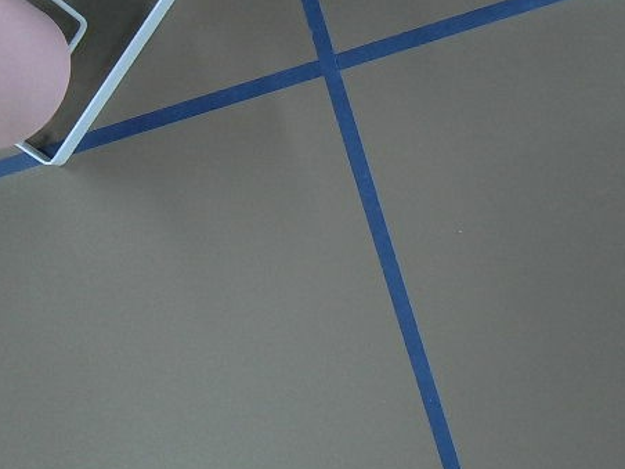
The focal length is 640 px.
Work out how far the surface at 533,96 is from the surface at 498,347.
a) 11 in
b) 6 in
b
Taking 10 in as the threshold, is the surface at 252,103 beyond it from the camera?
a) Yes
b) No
a
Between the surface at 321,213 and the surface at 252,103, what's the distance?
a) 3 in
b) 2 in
a
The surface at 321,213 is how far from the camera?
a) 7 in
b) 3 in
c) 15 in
c
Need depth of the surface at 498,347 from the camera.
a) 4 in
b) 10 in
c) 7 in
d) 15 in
d
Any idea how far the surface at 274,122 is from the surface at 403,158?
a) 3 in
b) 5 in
a
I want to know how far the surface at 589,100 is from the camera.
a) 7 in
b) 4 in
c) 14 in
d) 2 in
c
